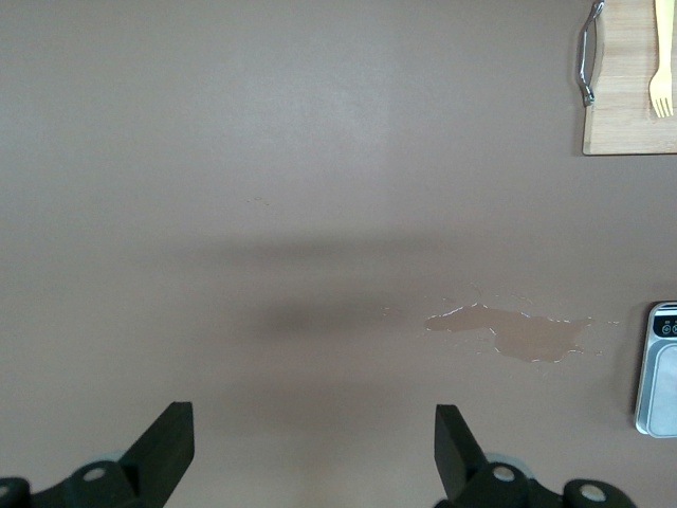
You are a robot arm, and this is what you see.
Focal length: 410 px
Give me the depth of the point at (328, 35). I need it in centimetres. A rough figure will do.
48

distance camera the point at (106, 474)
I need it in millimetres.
103

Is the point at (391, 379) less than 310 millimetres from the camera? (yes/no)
no

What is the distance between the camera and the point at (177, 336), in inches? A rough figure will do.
22

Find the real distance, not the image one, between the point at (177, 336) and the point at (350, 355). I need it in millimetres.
238

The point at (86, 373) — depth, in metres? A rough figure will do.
0.56

